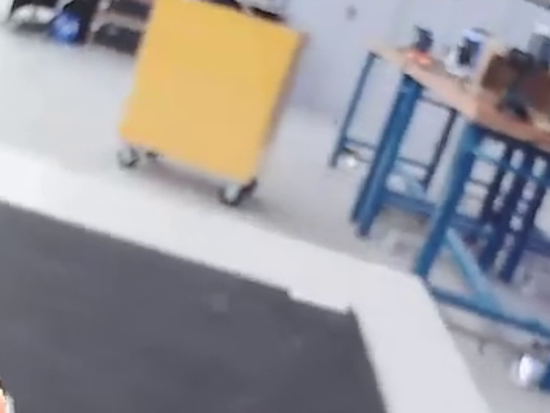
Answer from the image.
I want to know how far point [237, 402] is from the camera.
66.5 cm.
Tell me how far into the scene point [136, 402] sits, measured from the camera.
61.0 cm.
How far is point [522, 128] from me, looking through this camera?
233.0 cm.
Please determine how far apart point [84, 308] and point [224, 243] are.
33.3 cm.
Seen from the camera, which is farther off, point [84, 308] or point [145, 208]?
Point [145, 208].
Does point [390, 281] lie beyond 60 cm of the camera? Reply YES or NO.
YES.
Report the depth value at point [224, 243].
104.8 cm.
